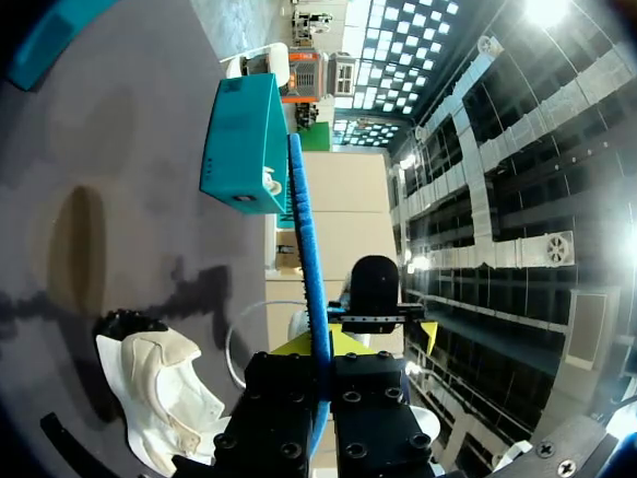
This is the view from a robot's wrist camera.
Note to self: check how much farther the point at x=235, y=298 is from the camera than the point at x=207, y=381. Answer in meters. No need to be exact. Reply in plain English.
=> 0.3 m behind.
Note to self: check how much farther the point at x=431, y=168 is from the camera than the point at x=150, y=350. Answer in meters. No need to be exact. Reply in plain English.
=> 6.6 m behind.
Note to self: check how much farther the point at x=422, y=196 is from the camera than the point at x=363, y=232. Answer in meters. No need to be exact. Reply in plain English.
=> 4.7 m behind.
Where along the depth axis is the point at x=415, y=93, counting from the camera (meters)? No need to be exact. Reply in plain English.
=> Close to 6.4 m.
